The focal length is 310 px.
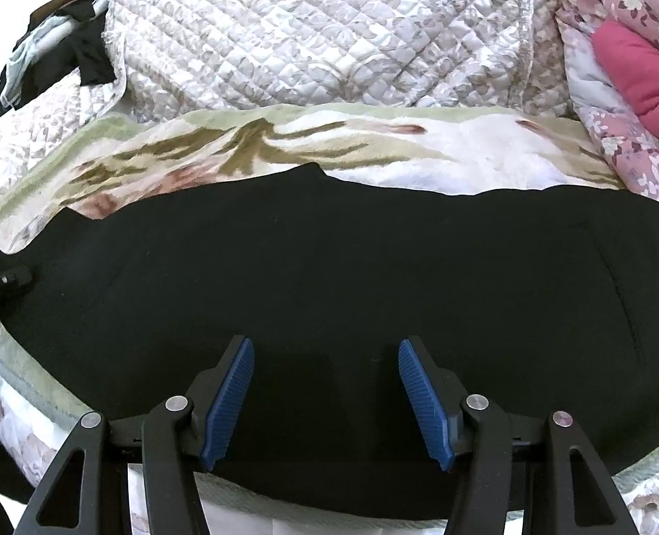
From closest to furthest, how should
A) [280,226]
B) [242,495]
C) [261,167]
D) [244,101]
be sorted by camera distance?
[242,495] → [280,226] → [261,167] → [244,101]

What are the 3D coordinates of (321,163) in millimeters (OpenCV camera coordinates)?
(-8, -104, 296)

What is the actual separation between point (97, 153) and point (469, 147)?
0.574m

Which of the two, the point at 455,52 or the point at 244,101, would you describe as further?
the point at 244,101

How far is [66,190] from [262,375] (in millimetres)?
418

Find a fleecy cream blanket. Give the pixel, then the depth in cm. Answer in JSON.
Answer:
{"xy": [226, 140], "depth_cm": 37.3}

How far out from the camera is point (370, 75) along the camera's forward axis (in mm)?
409

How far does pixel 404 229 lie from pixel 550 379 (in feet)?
0.397

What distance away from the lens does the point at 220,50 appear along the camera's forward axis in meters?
0.423

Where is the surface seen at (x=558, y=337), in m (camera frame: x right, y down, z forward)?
(0.108, 0.034, 0.113)

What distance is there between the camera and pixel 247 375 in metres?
0.107

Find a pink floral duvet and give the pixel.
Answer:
[627,129]

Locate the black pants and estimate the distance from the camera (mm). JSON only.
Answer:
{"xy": [352, 280], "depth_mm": 161}

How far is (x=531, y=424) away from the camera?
0.213ft

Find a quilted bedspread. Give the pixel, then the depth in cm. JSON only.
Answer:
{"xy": [326, 14], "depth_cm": 37.4}

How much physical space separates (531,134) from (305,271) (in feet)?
1.031

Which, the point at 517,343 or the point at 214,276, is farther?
the point at 214,276

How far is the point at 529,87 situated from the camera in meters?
0.366

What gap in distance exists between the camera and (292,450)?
0.339 ft

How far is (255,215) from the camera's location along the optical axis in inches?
8.34

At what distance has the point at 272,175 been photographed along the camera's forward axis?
9.87 inches
